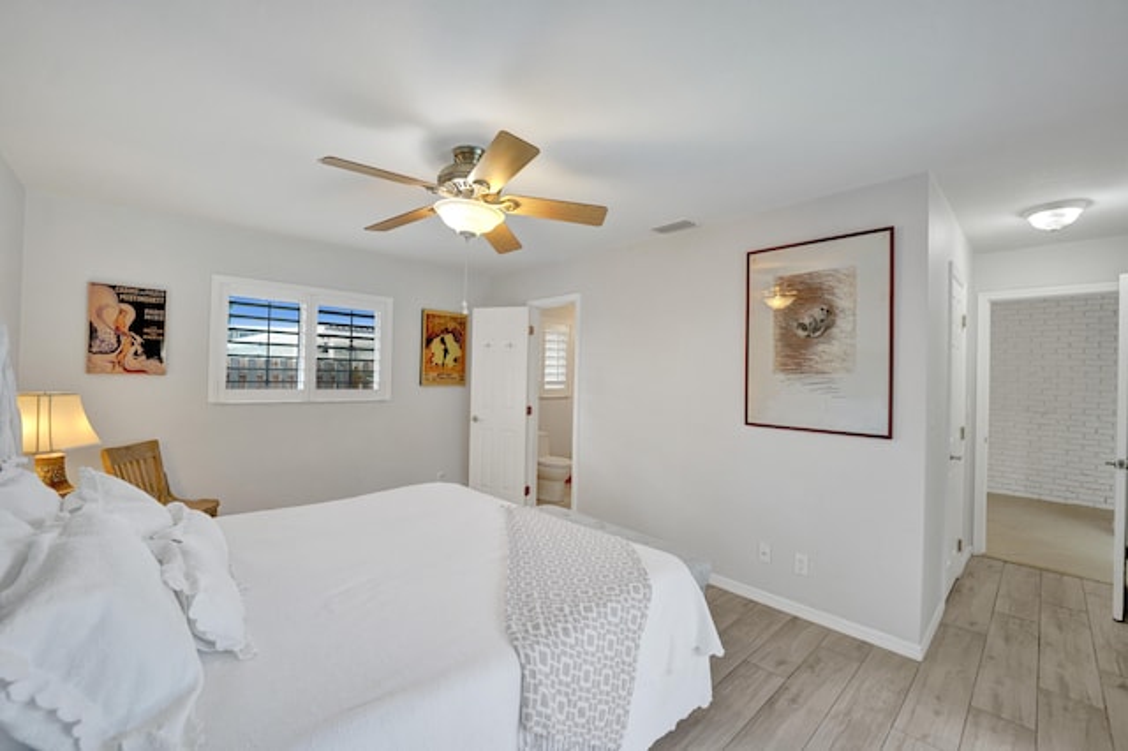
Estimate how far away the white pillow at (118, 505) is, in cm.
164.9
